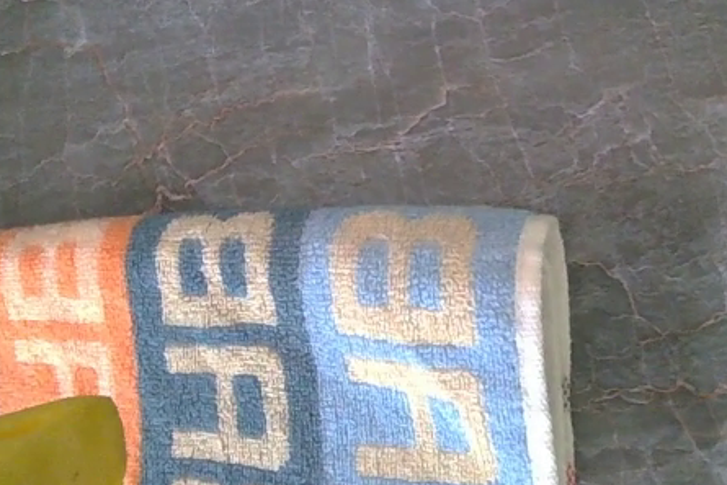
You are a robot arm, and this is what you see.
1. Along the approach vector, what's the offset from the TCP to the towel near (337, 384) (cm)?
6.6
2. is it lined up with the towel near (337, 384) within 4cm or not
No.
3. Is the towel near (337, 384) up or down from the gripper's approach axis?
down
